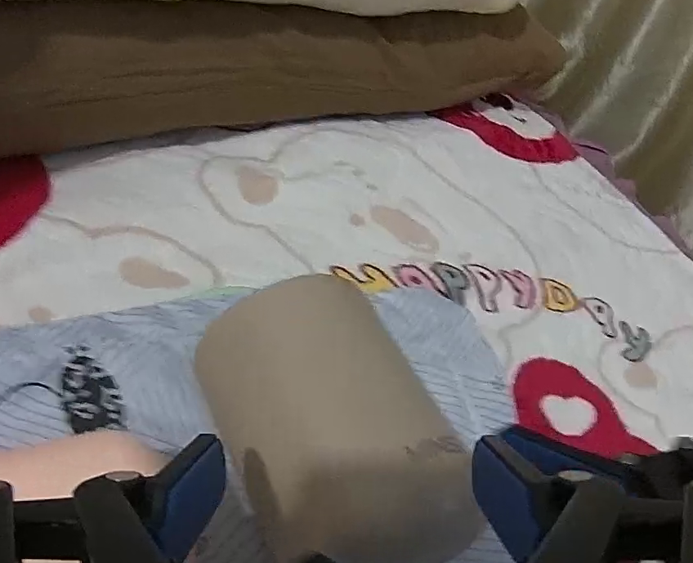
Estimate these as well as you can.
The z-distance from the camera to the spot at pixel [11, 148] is 32 cm.
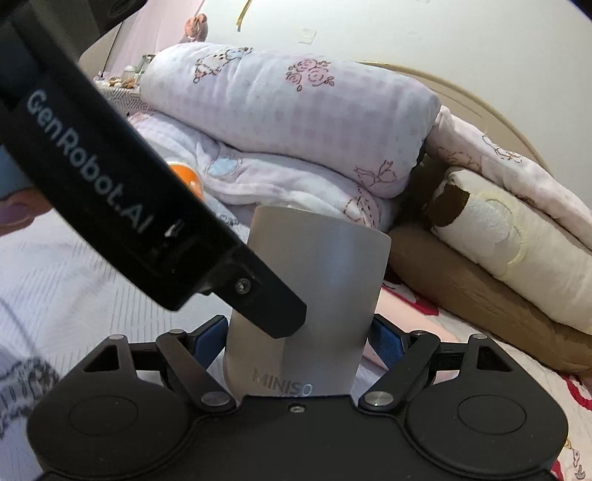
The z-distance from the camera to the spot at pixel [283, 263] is 10 cm.
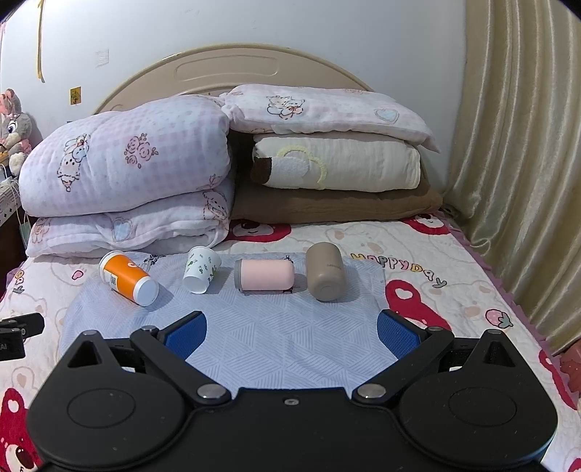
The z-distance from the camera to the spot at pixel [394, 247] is 69 cm.
